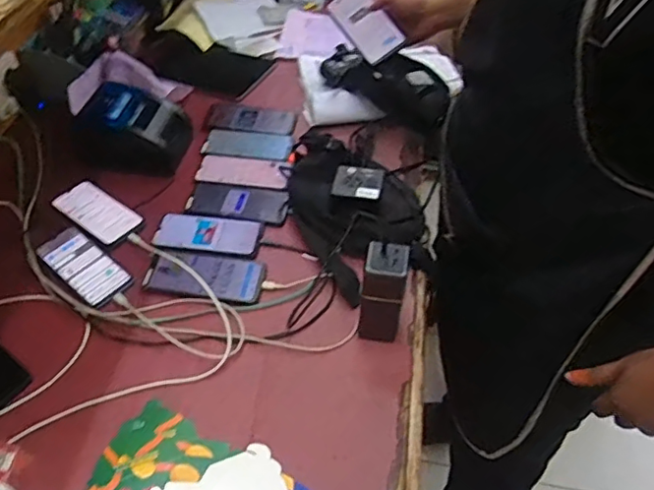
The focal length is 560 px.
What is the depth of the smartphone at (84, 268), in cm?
84.7
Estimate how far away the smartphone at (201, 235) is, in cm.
87.1
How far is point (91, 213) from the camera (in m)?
0.920
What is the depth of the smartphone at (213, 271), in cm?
81.0
